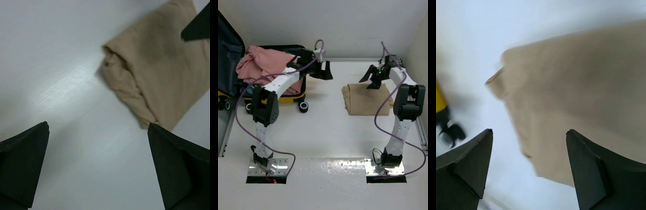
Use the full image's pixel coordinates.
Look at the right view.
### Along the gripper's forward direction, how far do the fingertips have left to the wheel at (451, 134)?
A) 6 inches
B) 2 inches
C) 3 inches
A)

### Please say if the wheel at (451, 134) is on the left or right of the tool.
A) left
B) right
A)

